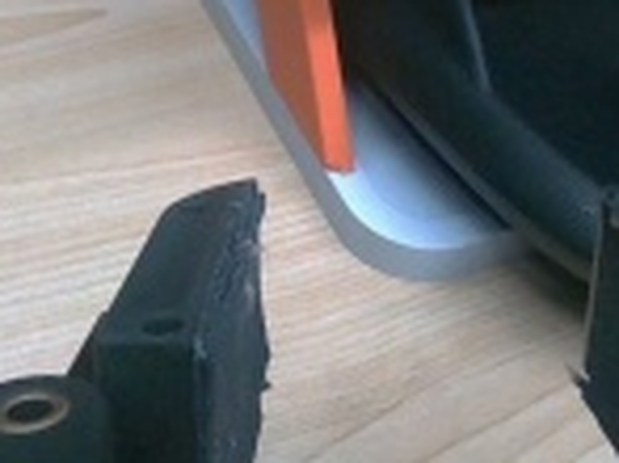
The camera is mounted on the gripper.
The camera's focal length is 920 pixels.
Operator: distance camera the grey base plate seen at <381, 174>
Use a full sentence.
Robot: Seen from the camera, the grey base plate seen at <381, 174> lies at a depth of 0.226 m.
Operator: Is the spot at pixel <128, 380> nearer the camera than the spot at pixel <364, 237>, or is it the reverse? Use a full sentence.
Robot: Of the spot at pixel <128, 380> and the spot at pixel <364, 237>, the camera is closer to the spot at pixel <128, 380>.
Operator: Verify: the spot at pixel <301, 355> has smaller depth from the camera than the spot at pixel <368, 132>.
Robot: Yes.
